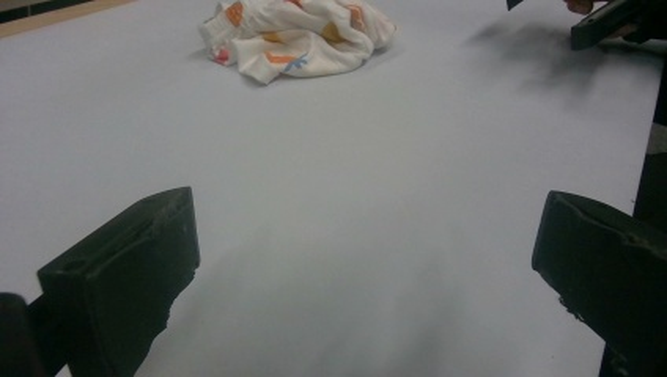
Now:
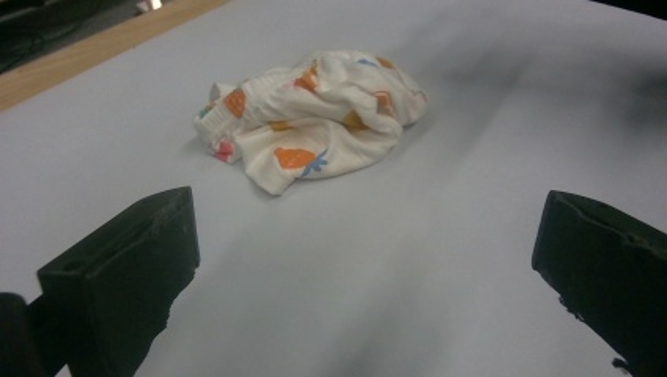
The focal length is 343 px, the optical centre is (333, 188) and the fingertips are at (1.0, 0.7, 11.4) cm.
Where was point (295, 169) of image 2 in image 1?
[279, 64]
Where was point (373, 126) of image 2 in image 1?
[347, 36]
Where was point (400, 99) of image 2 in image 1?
[371, 17]
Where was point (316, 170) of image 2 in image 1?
[297, 67]
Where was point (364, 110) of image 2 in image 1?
[339, 19]
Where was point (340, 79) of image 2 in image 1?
out of view
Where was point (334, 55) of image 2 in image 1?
out of view
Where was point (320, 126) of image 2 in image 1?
[303, 37]
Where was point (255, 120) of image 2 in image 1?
[250, 29]
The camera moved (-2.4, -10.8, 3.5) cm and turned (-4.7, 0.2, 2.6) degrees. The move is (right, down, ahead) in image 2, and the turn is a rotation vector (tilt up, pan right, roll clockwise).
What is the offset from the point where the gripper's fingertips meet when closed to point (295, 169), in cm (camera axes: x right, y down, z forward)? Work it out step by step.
Match in image 1: (279, 64)
Lens distortion: small
With the camera's turn undone = (279, 64) rotated by (4.7, -0.2, -2.6) degrees = (270, 34)
Shift in y = 34 - 169 = -135 px
Pixels from centre = 34 - 188 = -154 px
Depth = (focal length * move down - pixels from centre * move ahead) / shift = (343 * (-10.8) - (-154) * 3.5) / (-135) = (-3704.4 - (-539)) / (-135) = -3165.4 / (-135) = 23.4 cm
Right of the camera = (x - centre x) * depth / focal length = (295 - 333) * 23.4 / 343 = -2.6 cm
Down from the camera = (y - centre y) * depth / focal length = (169 - 188) * 23.4 / 343 = -1.3 cm
Offset = (right, down, depth) - fingertips = (-2.6, -1.3, 23.4) - (1.0, 0.7, 11.4) = (-3.6, -2.0, 12.0) cm
Between the fingers? no
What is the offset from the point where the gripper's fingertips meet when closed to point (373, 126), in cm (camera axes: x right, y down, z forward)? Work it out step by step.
Match in image 1: (347, 36)
Lens distortion: small
With the camera's turn undone = (347, 36) rotated by (4.7, -0.2, -2.6) degrees = (339, 1)
Shift in y = 1 - 126 = -125 px
Pixels from centre = 1 - 188 = -187 px
Depth = (focal length * move down - pixels from centre * move ahead) / shift = (343 * (-10.8) - (-187) * 3.5) / (-125) = (-3704.4 - (-654.5)) / (-125) = -3049.9 / (-125) = 24.4 cm
Right of the camera = (x - centre x) * depth / focal length = (373 - 333) * 24.4 / 343 = 2.8 cm
Down from the camera = (y - centre y) * depth / focal length = (126 - 188) * 24.4 / 343 = -4.4 cm
Offset = (right, down, depth) - fingertips = (2.8, -4.4, 24.4) - (1.0, 0.7, 11.4) = (1.8, -5.1, 13.0) cm
Between the fingers? no
